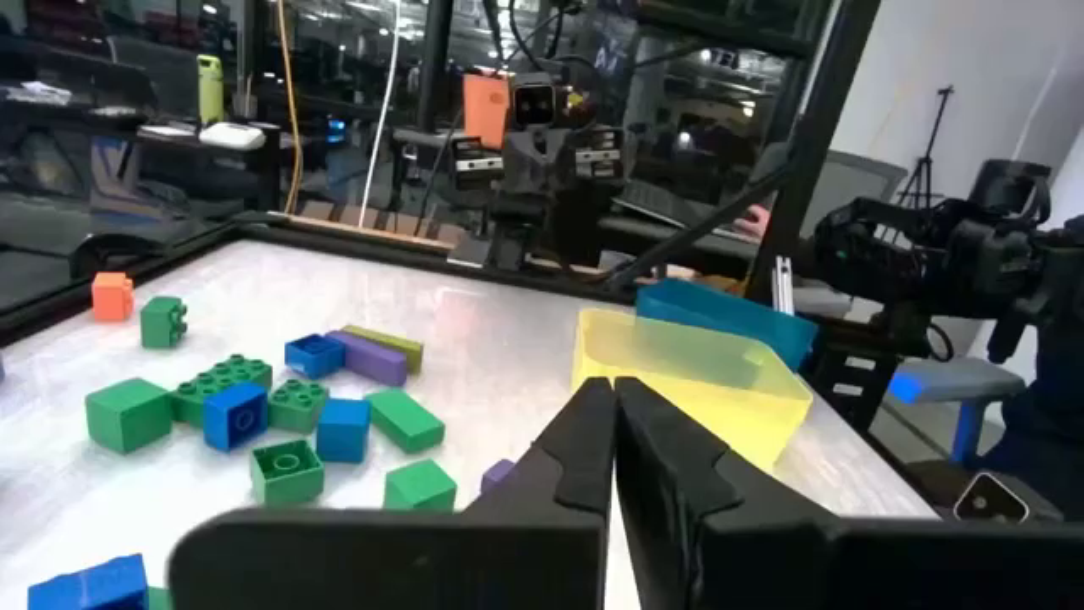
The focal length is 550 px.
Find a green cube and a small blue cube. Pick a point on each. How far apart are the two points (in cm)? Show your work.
Green cube: at (129, 421), depth ≈ 31.9 cm
Small blue cube: at (344, 417), depth ≈ 35.1 cm
Difference in the image plane ≈ 11.5 cm
Depth difference = 35.1 - 31.9 = 3.2 cm
Distance = √(difference in the image plane² + depth difference²) = √(11.5² + 3.2²) = 11.9 cm
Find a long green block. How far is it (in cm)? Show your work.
Position in the image: (412, 426)
Opposite edges: (389, 437), (416, 403)
Size in pixels = √((416 - 389)² + (437 - 403)²) = 43 px
Real size ≈ 3.0 cm
Depth = focal length × real size / size in pixels = 550 × 3.0 / 43 = 38.4 cm
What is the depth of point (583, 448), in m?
0.074
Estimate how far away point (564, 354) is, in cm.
56.3
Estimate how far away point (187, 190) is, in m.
2.437
